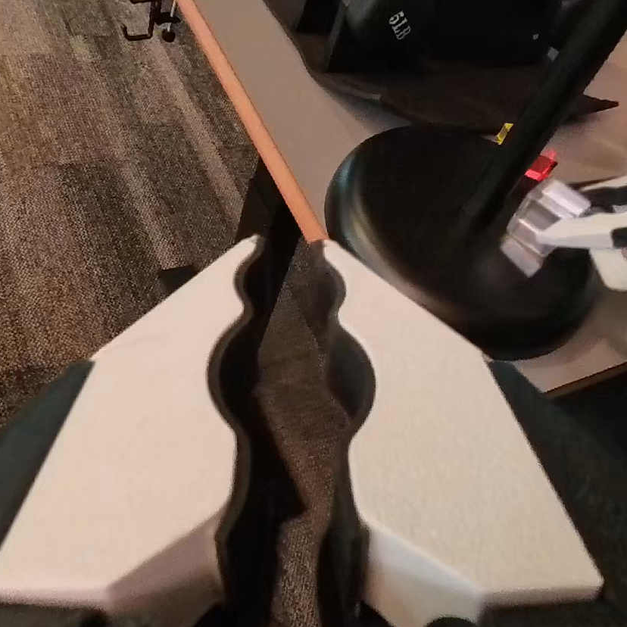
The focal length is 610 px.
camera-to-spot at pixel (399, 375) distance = 9.4 centimetres
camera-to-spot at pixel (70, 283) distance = 121.1 centimetres
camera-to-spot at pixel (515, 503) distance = 7.4 centimetres
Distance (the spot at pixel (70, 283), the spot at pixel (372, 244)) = 91.6 centimetres
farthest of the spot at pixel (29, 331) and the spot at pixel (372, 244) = the spot at pixel (29, 331)
